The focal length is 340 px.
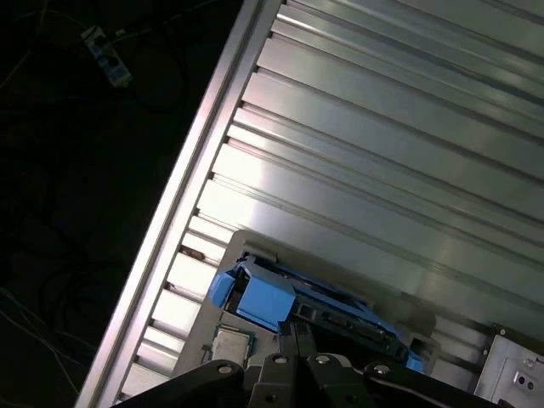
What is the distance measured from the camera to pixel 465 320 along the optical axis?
33.4cm

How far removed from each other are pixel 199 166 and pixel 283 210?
3.78 inches

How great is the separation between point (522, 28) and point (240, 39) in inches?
11.57

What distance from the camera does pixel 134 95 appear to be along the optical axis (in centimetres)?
115.2

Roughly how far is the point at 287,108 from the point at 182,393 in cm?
29.9

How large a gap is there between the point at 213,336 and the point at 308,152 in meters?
0.202

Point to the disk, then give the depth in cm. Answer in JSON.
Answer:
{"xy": [259, 297], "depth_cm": 17.8}

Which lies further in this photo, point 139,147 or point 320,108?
point 139,147

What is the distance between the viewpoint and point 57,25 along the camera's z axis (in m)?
1.162

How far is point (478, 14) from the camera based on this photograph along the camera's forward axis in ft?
1.140

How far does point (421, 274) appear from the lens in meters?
0.336

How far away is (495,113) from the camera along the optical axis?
1.125 feet

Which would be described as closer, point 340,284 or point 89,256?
point 340,284

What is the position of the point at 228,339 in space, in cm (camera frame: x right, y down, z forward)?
(-4.1, 12.3, 31.4)

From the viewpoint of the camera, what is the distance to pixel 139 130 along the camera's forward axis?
3.752 feet

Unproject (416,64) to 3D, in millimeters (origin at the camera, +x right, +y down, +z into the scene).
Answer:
(150, -150, 345)

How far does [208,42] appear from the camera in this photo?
1.161 meters

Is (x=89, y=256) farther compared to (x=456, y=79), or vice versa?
(x=89, y=256)
